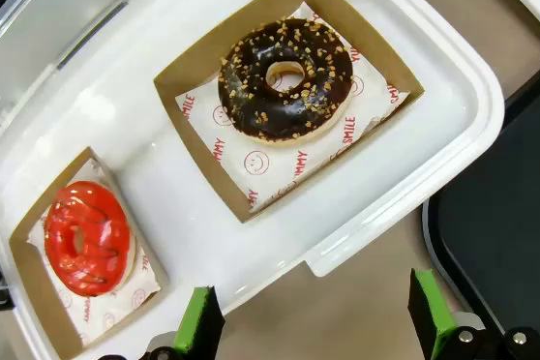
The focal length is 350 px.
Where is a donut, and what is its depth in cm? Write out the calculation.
Location: (303, 46)
Edges: (221, 100), (350, 62)
Size in pixels = sqrt((350 - 221)^2 + (100 - 62)^2) = 134 px
Real size ≈ 8.8 cm
Distance from the camera = focal length * real size / size in pixels = 350 * 8.8 / 134 = 23.0 cm
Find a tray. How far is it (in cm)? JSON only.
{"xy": [85, 102], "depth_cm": 27.9}
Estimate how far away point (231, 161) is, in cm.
24.5
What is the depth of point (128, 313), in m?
0.249
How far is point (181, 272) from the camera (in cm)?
24.8
